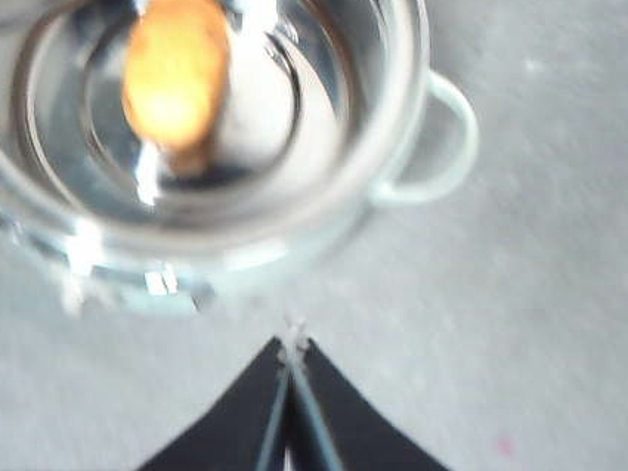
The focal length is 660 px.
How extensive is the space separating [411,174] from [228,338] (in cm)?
16.5

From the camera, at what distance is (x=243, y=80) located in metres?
0.432

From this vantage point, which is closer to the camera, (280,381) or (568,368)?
(280,381)

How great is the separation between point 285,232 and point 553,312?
0.228 m

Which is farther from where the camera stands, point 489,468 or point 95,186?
point 489,468

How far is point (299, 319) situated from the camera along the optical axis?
428mm

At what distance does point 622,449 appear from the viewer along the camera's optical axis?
0.437 meters

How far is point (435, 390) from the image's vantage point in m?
0.430

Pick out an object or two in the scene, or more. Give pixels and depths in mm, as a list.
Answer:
- golden-brown potato (176, 64): 347 mm

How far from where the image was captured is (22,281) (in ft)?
1.349

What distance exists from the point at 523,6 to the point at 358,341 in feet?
0.896

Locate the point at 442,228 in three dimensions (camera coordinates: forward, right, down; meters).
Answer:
(0.451, 0.086, -0.005)

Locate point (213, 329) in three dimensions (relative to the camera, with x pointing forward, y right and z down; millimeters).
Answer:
(421, -64, 60)

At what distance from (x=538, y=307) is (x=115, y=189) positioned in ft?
0.929

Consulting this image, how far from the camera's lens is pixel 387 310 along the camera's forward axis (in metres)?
0.436

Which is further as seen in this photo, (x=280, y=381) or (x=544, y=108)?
(x=544, y=108)

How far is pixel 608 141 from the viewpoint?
47.7cm

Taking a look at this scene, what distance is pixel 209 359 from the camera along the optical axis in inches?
16.43
